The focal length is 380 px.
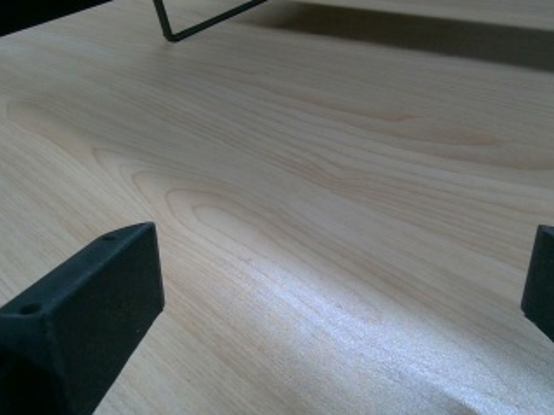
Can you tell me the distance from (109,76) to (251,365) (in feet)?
1.297

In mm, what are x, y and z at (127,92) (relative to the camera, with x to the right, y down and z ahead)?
(-158, -123, 413)

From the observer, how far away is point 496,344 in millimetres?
168

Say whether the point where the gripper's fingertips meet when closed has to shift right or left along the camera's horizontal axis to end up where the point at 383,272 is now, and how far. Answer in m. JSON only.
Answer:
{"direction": "right", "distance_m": 0.042}

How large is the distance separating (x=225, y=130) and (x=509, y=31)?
0.358 meters

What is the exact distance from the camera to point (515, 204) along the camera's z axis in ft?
0.749

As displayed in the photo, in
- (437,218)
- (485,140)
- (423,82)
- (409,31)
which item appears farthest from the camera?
(409,31)

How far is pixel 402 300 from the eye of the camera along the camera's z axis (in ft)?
0.629

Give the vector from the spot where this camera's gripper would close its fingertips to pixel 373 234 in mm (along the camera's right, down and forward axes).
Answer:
(41, 8, 115)

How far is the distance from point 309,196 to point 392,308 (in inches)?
3.91

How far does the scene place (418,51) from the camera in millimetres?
410

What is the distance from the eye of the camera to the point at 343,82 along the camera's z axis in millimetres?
376

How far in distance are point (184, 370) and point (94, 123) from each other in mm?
279

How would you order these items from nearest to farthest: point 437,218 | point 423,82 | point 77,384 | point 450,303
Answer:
point 77,384 → point 450,303 → point 437,218 → point 423,82

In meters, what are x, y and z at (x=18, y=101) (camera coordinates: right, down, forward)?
(-0.279, -0.115, 0.428)

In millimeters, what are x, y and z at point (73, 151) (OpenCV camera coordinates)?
(-175, -49, 338)

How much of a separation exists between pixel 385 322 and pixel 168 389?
0.107m

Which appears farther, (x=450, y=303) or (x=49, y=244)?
(x=49, y=244)

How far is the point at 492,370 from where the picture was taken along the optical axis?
0.160 metres

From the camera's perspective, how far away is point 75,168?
1.046 ft

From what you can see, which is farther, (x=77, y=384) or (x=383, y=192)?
(x=383, y=192)

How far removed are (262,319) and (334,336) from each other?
3.9 centimetres

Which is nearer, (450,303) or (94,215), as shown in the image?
(450,303)

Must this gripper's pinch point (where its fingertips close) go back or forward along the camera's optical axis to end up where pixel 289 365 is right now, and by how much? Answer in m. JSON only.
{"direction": "forward", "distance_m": 0.065}

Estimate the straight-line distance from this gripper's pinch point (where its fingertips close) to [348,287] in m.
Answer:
0.100

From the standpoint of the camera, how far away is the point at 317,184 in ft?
0.876

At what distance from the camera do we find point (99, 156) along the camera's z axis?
0.327 metres
